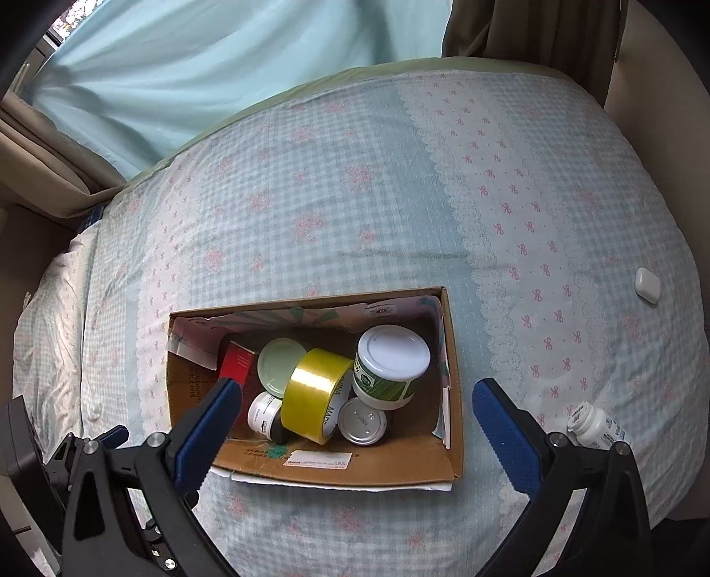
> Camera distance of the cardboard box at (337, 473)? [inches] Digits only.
8.4
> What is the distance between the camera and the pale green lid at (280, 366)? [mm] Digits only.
292
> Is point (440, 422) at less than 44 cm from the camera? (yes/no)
yes
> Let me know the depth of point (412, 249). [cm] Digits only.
32.6
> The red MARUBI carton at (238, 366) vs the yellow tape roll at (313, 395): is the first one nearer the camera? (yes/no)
no
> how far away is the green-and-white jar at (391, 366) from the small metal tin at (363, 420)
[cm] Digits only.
7.6
